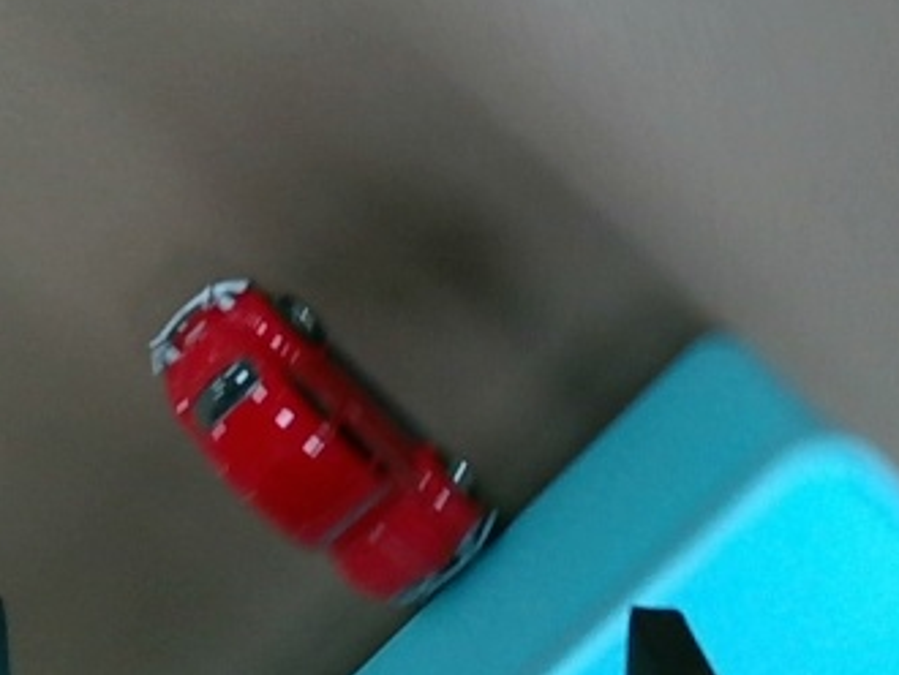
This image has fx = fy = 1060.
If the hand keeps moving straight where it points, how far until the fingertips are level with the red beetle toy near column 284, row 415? 0.129 metres.
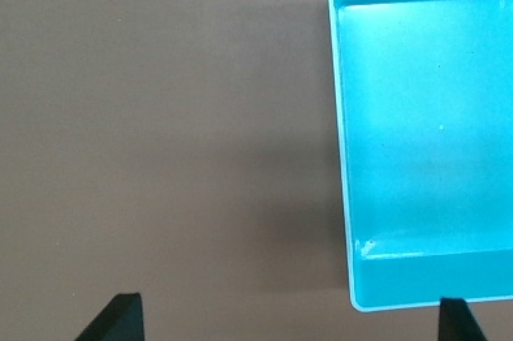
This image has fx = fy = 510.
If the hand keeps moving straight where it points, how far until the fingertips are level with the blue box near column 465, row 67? 0.409 metres.
